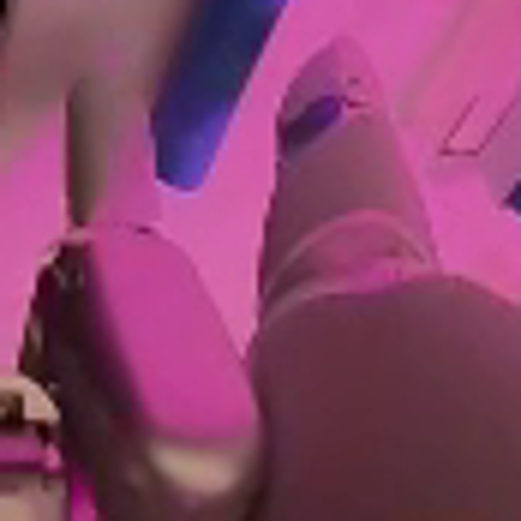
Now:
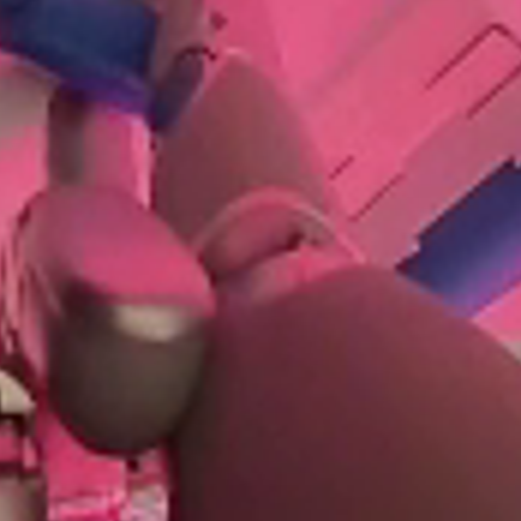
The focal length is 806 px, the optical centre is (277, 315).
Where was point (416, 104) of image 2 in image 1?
[520, 38]
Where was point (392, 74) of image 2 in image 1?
[497, 19]
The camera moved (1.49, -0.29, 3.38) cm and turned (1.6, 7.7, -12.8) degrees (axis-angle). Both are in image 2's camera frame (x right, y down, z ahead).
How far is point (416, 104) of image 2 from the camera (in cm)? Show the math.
In image 1: (520, 38)
Lens distortion: too large to triangulate
Depth by eye ≈ 15.5 cm
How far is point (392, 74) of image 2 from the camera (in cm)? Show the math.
In image 1: (497, 19)
Lens distortion: too large to triangulate
Depth by eye ≈ 15.3 cm
